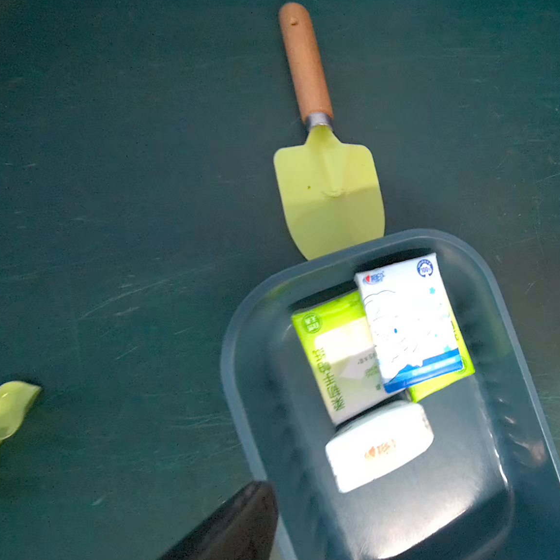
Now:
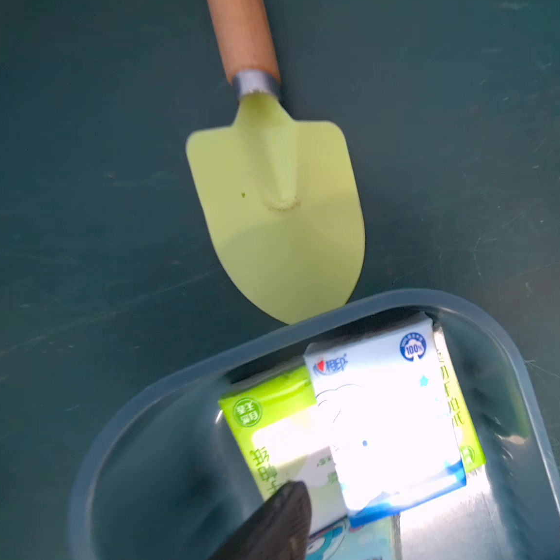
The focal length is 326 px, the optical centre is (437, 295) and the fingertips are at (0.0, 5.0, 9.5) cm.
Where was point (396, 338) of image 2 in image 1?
[414, 262]
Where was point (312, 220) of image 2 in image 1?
[352, 204]
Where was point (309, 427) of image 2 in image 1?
[353, 336]
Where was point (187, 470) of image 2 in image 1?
[264, 370]
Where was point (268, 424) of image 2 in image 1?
[326, 331]
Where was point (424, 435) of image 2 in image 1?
[433, 328]
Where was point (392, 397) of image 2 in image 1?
[412, 300]
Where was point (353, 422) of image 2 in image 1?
[388, 316]
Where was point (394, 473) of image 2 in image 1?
[414, 351]
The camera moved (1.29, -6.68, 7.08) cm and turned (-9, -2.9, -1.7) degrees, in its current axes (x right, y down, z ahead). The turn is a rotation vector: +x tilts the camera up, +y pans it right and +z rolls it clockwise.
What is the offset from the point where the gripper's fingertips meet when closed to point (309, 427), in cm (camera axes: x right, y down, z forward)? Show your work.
Same point in image 1: (353, 336)
Lens distortion: small
With the camera's turn undone = (353, 336) rotated by (9, 2.9, 1.7) degrees = (371, 282)
Disparity in y = 282 - 427 = -145 px
Pixels from centre = 282 - 295 = -13 px
Depth = (focal length * move down - pixels from centre * move ahead) / disparity = (326 * (-6.68) - (-13) * 7.08) / (-145) = (-2177.68 - (-92.04)) / (-145) = -2085.64 / (-145) = 14.4 cm
Right of the camera ~ -5.6 cm
Down from the camera ~ 5.4 cm
Offset = (right, down, depth) - fingertips = (-5.6, 5.4, 14.4) - (0.0, 5.0, 9.5) = (-5.6, 0.4, 4.9) cm
Between the fingers? no
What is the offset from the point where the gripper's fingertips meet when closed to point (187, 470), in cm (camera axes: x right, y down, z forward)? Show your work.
Same point in image 1: (264, 370)
Lens distortion: small
With the camera's turn undone = (264, 370) rotated by (9, 2.9, 1.7) degrees = (287, 312)
Disparity in y = 312 - 470 = -158 px
Pixels from centre = 312 - 295 = 17 px
Depth = (focal length * move down - pixels from centre * move ahead) / disparity = (326 * (-6.68) - 17 * 7.08) / (-158) = (-2177.68 - 120.36) / (-158) = -2298.04 / (-158) = 14.5 cm
Right of the camera ~ -11.1 cm
Down from the camera ~ 7.2 cm
Offset = (right, down, depth) - fingertips = (-11.1, 7.2, 14.5) - (0.0, 5.0, 9.5) = (-11.1, 2.2, 5.0) cm
Between the fingers? no
